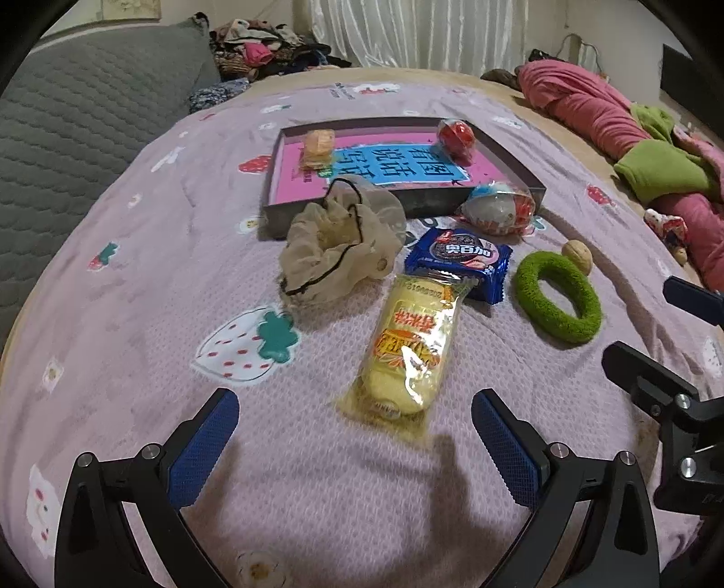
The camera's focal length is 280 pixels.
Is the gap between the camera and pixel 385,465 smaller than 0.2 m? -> Yes
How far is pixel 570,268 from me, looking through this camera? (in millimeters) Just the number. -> 172
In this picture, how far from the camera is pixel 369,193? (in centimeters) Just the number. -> 19.0
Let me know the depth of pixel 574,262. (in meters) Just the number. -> 0.184
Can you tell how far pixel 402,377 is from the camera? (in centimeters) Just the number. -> 13.4
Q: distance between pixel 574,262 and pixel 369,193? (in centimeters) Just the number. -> 18.3
